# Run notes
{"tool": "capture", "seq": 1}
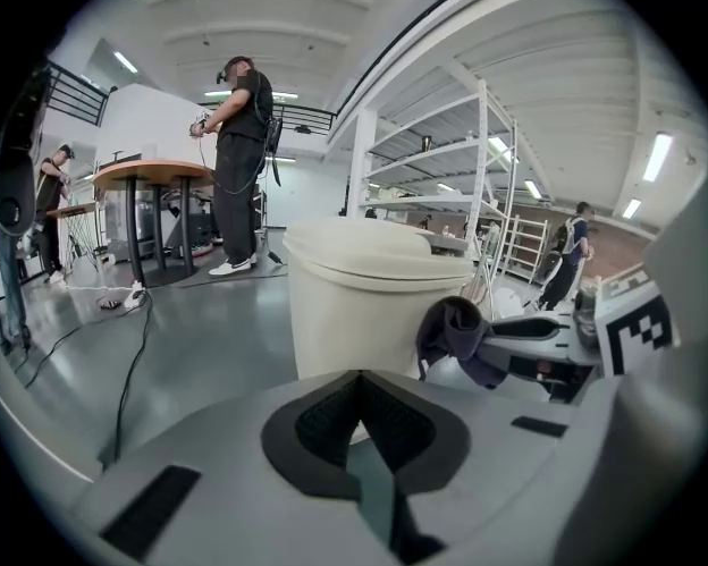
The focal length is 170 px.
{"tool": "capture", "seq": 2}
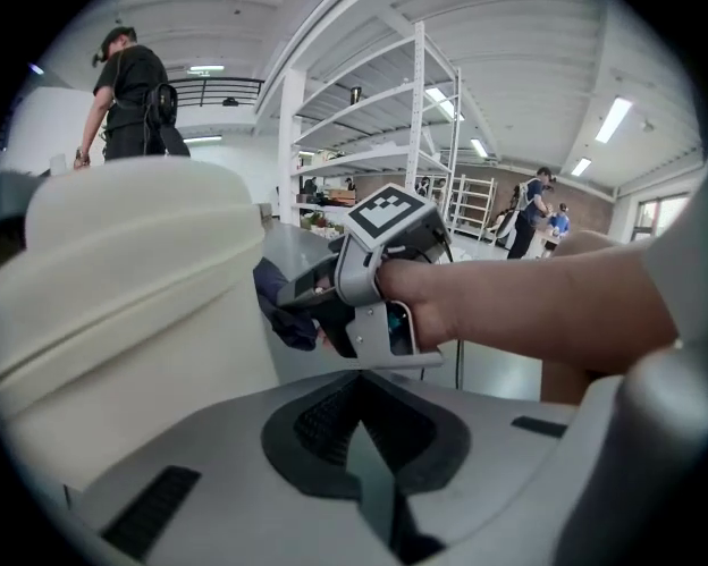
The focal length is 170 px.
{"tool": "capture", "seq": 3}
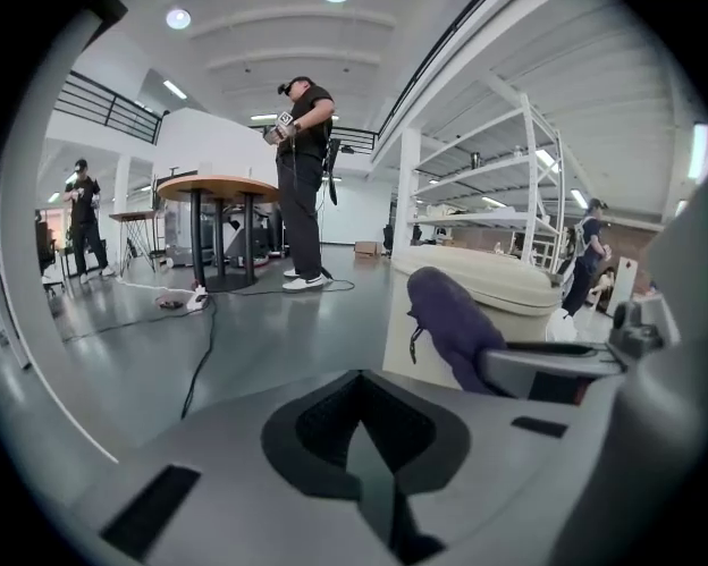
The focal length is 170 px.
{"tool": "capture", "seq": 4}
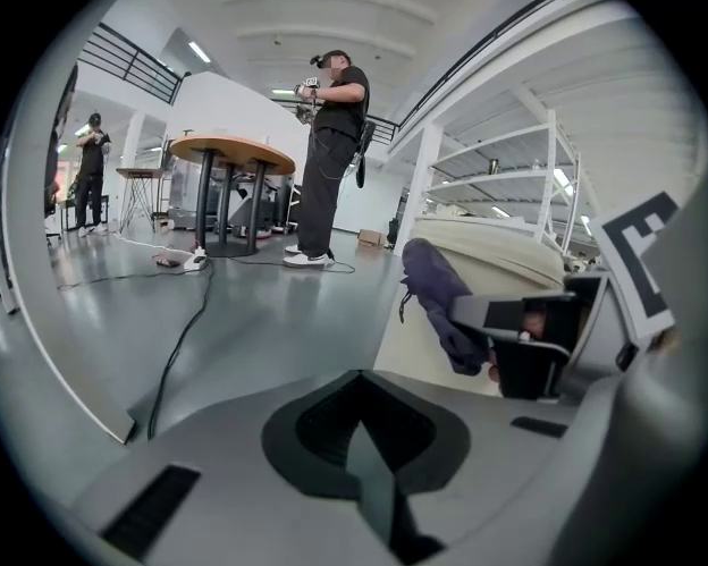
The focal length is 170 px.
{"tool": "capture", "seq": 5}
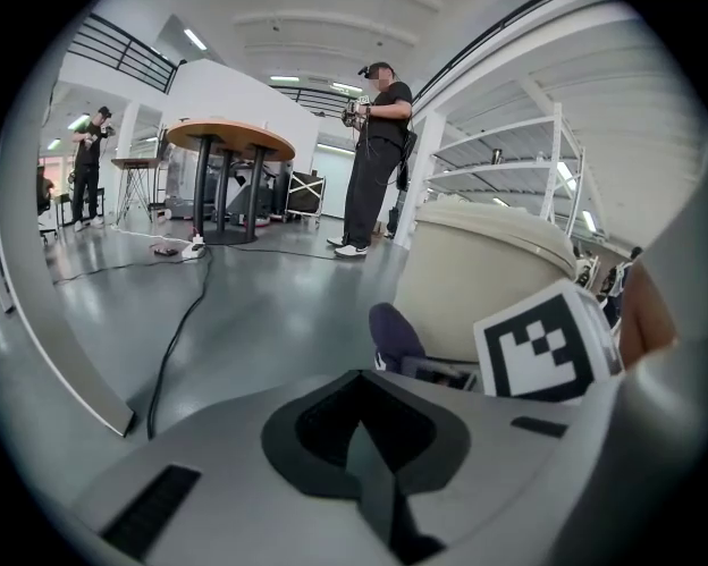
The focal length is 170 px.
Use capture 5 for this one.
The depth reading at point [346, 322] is 57.7 centimetres.
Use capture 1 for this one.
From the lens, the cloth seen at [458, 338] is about 14.5 centimetres away.
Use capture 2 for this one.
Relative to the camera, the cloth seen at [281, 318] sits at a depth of 17.5 centimetres.
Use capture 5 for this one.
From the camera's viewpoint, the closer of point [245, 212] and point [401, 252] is point [245, 212].
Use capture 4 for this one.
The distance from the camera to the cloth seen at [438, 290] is 16.1 centimetres.
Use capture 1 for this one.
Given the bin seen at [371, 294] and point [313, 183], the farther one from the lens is point [313, 183].
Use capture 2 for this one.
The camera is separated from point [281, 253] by 123.5 centimetres.
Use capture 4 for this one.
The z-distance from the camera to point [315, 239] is 118.1 centimetres.
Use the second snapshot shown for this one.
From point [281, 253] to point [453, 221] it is 572.0 centimetres.
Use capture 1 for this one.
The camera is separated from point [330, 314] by 14.7 centimetres.
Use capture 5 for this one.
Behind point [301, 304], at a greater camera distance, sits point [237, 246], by 43.1 centimetres.
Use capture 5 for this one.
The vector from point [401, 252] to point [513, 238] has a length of 213.2 centimetres.
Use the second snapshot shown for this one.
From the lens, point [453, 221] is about 505.9 centimetres away.
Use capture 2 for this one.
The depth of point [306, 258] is 116.2 centimetres.
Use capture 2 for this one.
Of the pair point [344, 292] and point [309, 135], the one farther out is point [309, 135].
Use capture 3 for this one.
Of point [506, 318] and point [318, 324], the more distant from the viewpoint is point [318, 324].
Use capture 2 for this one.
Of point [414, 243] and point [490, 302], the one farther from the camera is point [414, 243].
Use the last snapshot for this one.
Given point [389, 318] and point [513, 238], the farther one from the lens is point [389, 318].
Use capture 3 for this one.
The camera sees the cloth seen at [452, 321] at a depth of 12.5 centimetres.
